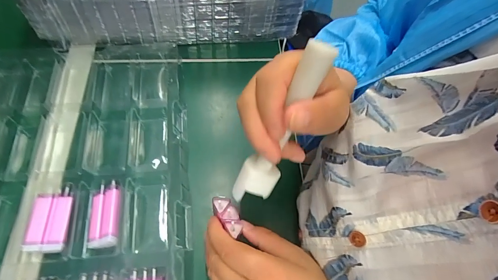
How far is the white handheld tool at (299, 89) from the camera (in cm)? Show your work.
Opposite edges: (319, 41), (238, 203)
Actual size parallel to the image plane ≈ 13.1 cm
Apparent size = √((319 - 238)² + (203 - 41)²) = 181 px
Focal length ≈ 280 px
Distance = focal length · actual size / apparent size = 280 · 13.1 / 181 = 20.3 cm
